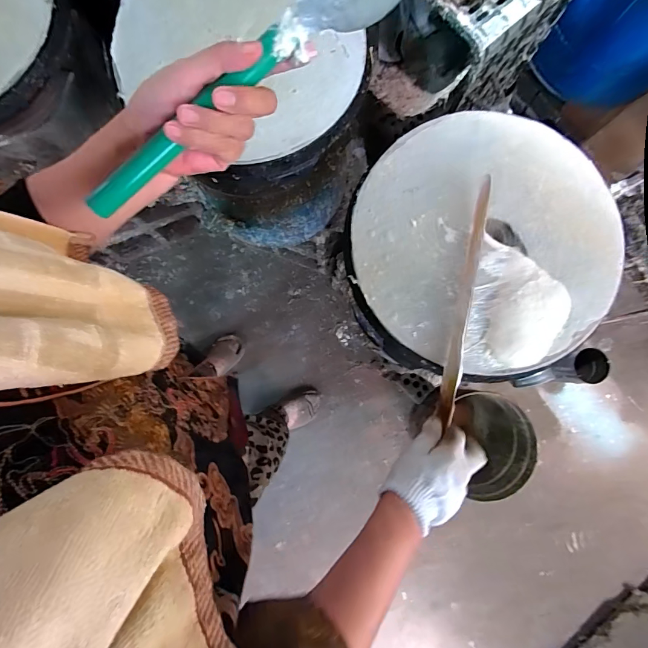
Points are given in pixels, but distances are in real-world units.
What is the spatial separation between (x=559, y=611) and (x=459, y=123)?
1450 millimetres

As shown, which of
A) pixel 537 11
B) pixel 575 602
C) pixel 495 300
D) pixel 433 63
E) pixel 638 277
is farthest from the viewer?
pixel 575 602

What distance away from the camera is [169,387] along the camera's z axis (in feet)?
1.042

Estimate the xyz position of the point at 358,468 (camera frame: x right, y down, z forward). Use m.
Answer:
(0.118, 0.498, 1.282)

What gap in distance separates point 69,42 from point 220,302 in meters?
0.862

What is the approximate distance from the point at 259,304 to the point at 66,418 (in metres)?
1.173

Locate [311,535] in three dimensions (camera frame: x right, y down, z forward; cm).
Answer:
(-4.1, 69.8, 122.8)

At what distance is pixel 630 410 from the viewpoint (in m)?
1.304

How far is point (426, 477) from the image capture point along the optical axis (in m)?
0.428

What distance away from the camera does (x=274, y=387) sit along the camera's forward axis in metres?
1.318

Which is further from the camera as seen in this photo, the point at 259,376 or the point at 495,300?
the point at 259,376

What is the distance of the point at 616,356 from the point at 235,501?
5.266 ft

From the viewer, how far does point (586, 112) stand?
1.010 meters

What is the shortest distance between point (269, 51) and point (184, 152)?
9.4cm

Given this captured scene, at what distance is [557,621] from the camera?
3.795ft

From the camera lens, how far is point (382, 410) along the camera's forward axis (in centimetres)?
130.6

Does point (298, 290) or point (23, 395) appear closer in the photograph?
point (23, 395)

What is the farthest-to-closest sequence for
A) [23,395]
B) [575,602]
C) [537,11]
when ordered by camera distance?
1. [575,602]
2. [537,11]
3. [23,395]

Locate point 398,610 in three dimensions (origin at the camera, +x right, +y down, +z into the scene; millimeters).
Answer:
(236, 916, 1186)

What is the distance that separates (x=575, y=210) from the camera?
20.81 inches

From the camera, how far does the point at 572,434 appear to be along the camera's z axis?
1312mm

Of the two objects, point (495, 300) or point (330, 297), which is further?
point (330, 297)

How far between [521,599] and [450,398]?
3.728ft
